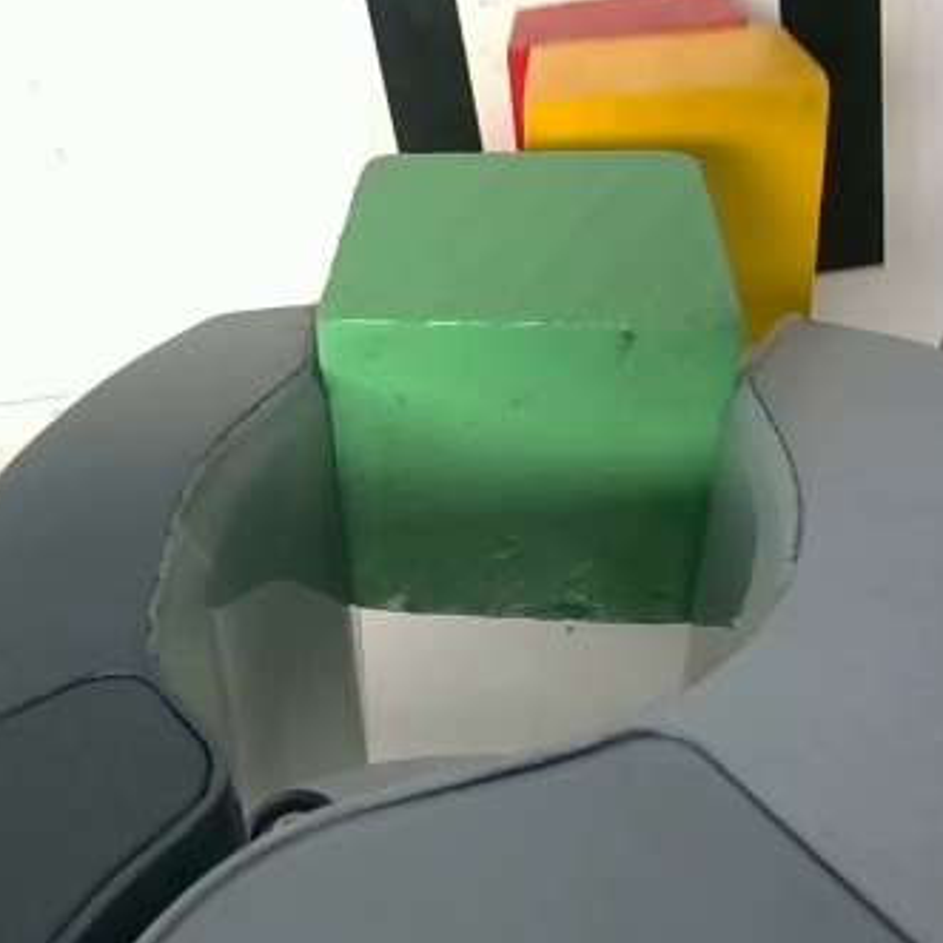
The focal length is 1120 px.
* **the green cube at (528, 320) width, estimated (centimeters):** 3.6
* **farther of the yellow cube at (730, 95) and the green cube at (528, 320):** yellow cube
